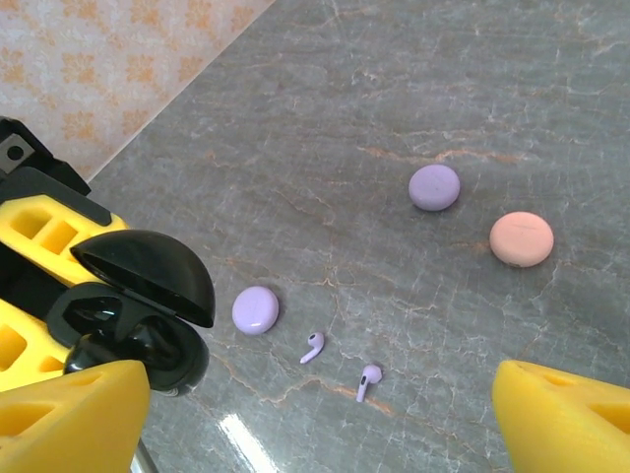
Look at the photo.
- In terms of horizontal position, is the gripper to the right of the pink case near (522, 238)?
= No.
- To get to the closed lavender case near (256, 308) in this view, which way must the pink case near (522, 238) slide, left or right?
= left
- If the gripper moves 55 centimeters straight forward, do its fingertips overshoot the position level with the closed lavender case near (256, 308)?
= Yes.
